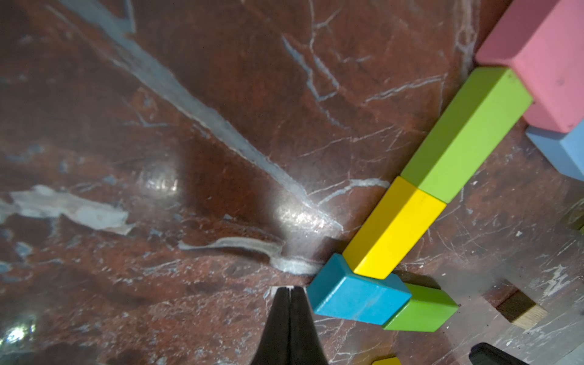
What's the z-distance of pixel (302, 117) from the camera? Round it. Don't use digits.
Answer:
eight centimetres
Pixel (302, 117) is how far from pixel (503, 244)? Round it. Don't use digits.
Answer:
nineteen centimetres
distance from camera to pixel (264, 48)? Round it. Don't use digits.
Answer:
six centimetres
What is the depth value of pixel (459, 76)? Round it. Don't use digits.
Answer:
eight centimetres
